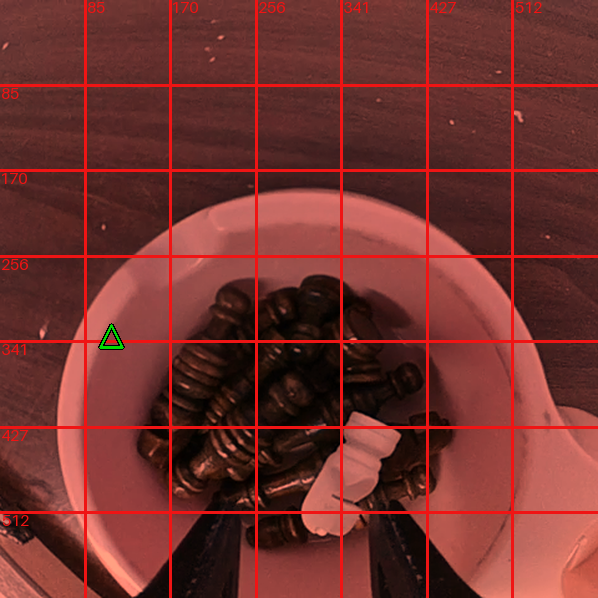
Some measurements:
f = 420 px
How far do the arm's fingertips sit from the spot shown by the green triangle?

7.0 cm

